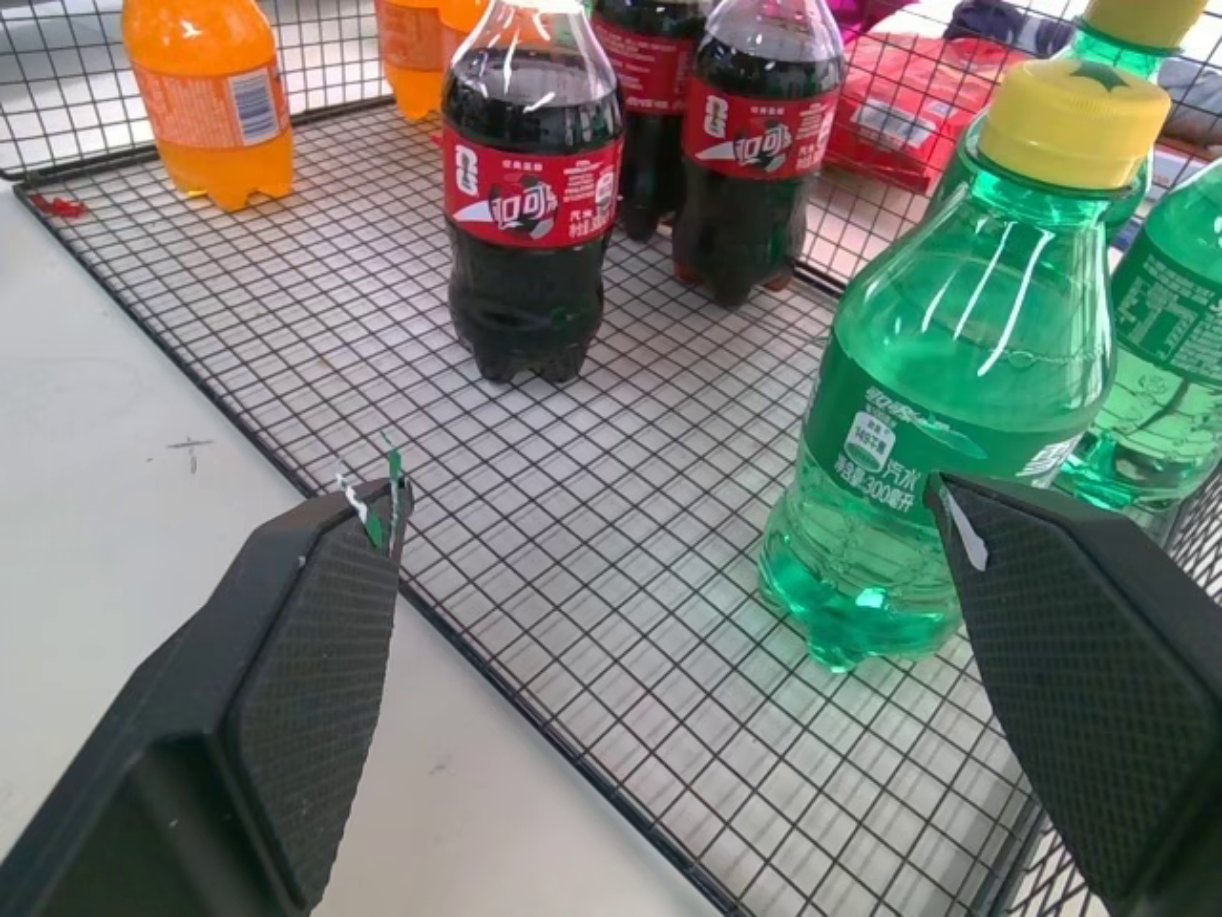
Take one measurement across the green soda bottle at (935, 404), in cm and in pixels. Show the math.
Physical span ~ 15.7 cm
Edge pixels: (796, 616), (1149, 82)
Span in pixels = sqrt((1149 - 796)**2 + (616 - 82)**2) = 640 px
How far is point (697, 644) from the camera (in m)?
0.233
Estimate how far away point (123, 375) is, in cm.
28.9
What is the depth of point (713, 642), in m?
0.234
